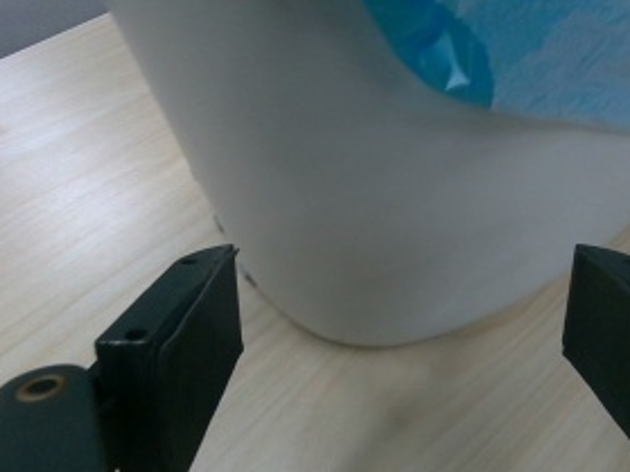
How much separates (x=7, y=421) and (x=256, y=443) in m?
0.111

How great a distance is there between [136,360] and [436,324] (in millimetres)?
122

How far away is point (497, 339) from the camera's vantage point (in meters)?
0.170

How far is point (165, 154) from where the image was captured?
0.258 meters

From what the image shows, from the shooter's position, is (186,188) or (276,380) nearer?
(276,380)

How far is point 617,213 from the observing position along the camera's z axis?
0.182m

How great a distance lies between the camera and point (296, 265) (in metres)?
0.154

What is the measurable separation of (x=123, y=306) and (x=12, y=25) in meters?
2.058

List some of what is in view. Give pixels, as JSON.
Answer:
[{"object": "blue band", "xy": [561, 46]}]

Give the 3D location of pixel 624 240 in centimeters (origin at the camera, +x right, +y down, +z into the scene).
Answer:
(12.6, 0.2, 18.7)

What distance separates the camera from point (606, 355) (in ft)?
0.265

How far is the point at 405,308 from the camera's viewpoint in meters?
0.163

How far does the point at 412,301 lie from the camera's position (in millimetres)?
161

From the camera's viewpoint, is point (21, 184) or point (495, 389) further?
point (21, 184)

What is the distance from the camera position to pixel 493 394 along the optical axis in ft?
0.522

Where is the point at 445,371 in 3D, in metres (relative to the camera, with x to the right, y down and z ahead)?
(0.046, 0.047, 0.166)

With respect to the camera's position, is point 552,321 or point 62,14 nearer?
point 552,321

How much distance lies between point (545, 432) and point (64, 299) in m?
0.189
